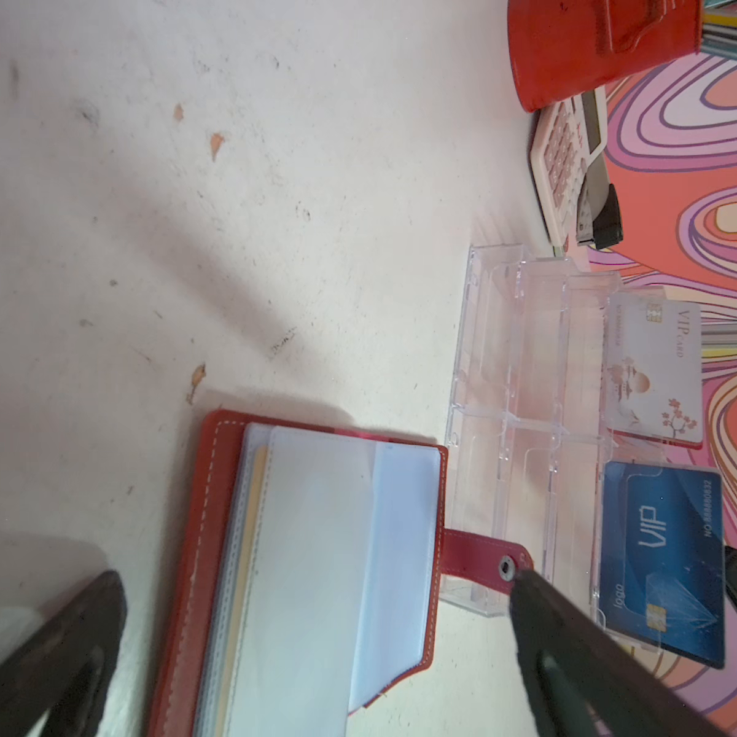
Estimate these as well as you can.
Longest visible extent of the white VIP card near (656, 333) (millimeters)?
Somewhere around 86 millimeters.
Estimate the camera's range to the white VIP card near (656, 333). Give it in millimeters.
Roughly 272 millimeters.
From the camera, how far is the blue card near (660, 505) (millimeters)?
About 257 millimeters from the camera.
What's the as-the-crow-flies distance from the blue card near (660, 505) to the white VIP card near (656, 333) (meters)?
0.103 meters
